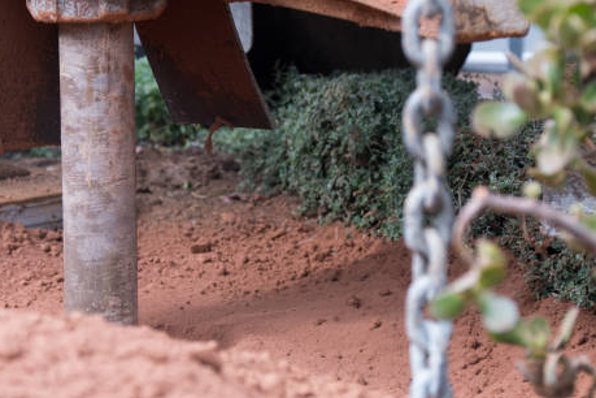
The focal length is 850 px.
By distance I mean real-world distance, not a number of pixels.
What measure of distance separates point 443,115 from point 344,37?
15.6ft

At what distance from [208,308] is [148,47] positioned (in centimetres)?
121

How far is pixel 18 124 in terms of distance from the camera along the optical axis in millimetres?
3780

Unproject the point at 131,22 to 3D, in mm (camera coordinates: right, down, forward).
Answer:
(-589, -623, 2983)

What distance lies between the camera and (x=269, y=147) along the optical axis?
5268 mm

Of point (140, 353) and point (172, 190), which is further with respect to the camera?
point (172, 190)

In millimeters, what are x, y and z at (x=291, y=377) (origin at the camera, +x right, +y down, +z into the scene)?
(-14, 368, 1746)

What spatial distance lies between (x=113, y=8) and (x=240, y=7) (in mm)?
3068

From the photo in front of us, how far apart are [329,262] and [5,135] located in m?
1.66

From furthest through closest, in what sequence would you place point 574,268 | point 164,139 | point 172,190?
point 164,139 → point 172,190 → point 574,268

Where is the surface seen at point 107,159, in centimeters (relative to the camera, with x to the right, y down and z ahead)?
(-67, -14, 295)

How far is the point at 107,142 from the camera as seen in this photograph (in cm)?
294

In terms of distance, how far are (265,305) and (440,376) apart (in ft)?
7.69

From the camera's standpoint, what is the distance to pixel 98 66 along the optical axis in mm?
2885

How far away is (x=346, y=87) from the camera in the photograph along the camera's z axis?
464cm

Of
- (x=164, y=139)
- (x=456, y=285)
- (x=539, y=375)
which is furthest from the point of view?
(x=164, y=139)

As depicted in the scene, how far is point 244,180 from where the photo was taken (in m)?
5.41

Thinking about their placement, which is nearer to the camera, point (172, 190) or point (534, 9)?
point (534, 9)

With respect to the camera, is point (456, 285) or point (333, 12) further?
point (333, 12)

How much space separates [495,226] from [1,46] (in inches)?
87.5

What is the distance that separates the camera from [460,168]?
149 inches

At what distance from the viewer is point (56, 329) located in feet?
5.23

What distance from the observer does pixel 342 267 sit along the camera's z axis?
4.15 meters
